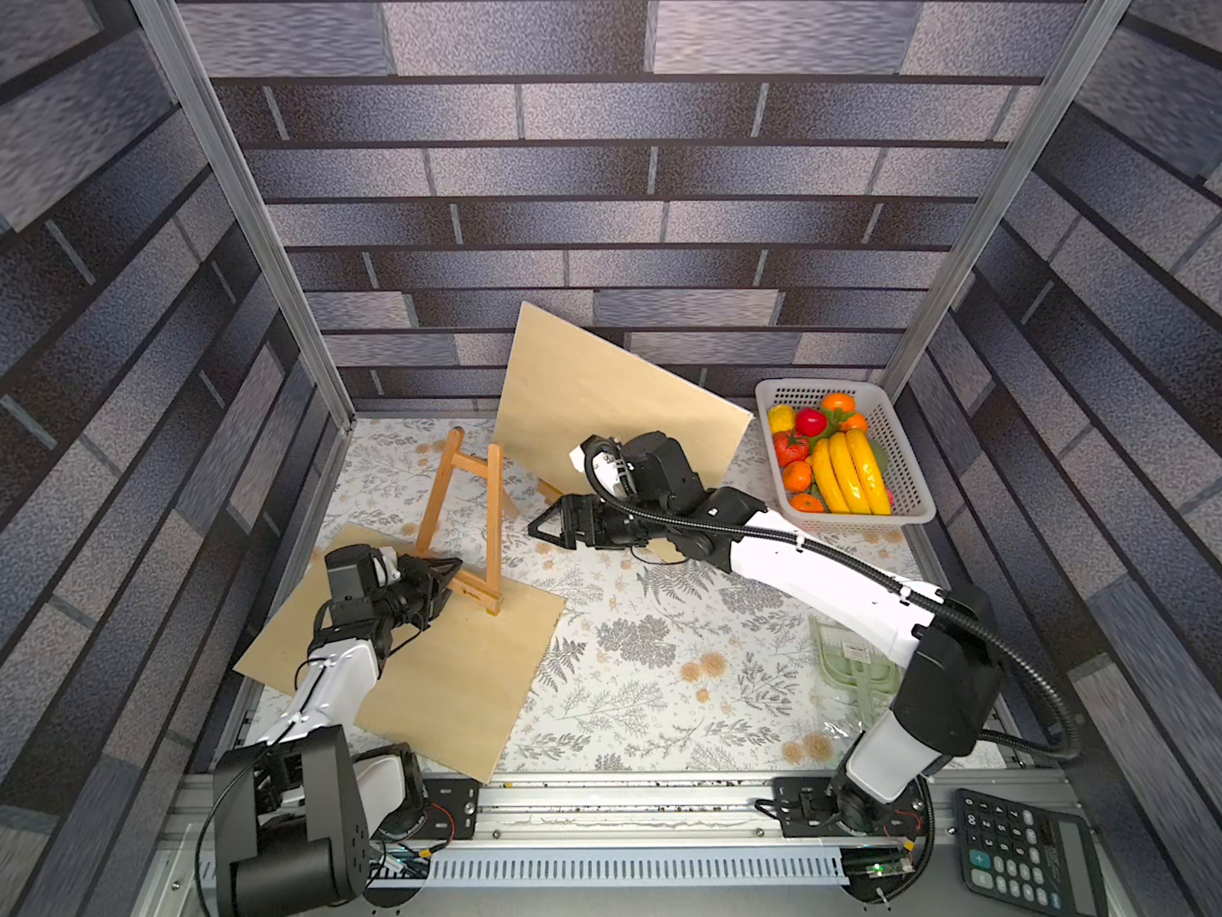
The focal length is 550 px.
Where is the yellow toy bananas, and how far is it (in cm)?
(850, 479), 100.4 cm
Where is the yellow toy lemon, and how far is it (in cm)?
(780, 418), 113.7 cm
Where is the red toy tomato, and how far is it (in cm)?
(789, 451), 109.2 cm
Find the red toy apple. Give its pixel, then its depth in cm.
(810, 422), 109.7 cm
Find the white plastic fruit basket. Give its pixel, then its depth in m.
(838, 456), 1.027 m
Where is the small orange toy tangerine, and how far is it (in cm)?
(798, 475), 105.9 cm
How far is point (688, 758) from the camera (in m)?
0.80
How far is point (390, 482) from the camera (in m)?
1.12
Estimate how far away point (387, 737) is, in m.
0.83
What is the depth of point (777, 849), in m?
0.73
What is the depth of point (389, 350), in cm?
114.3
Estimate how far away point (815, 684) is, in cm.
85.8
